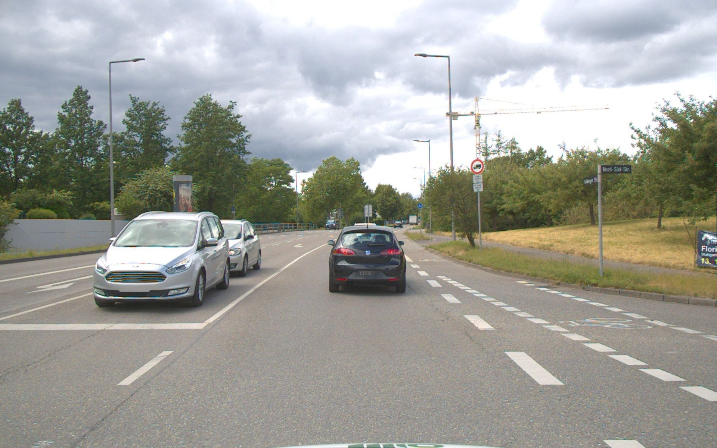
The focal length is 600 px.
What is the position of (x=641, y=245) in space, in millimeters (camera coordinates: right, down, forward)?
(11289, 951, 24535)

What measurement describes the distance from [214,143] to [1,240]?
1617 inches

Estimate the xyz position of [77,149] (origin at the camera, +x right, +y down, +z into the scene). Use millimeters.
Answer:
(-34520, -8163, 72465)

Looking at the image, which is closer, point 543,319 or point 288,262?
point 543,319

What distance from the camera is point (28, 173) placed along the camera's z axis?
69059 millimetres

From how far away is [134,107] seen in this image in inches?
2757

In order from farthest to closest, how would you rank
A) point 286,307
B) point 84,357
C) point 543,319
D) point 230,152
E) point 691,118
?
point 230,152 > point 691,118 > point 286,307 > point 543,319 > point 84,357

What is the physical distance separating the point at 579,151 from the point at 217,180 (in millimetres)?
40665

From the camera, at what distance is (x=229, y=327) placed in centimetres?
885

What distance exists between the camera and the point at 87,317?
9.69 m

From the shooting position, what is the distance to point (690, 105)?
78.1 ft

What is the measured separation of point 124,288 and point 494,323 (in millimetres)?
6149

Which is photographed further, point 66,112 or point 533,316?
point 66,112

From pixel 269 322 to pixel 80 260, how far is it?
58.4 ft

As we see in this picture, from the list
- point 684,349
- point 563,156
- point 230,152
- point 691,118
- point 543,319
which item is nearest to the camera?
point 684,349

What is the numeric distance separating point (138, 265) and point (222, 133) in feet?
199

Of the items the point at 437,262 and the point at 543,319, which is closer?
the point at 543,319

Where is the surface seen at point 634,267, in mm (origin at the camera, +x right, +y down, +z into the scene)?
(8105, 1352, 18107)

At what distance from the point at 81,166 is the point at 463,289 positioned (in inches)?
2690

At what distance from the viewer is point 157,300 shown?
403 inches

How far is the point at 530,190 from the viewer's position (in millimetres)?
45873

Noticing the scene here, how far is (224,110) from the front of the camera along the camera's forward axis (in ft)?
246

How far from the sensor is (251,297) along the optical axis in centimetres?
1230
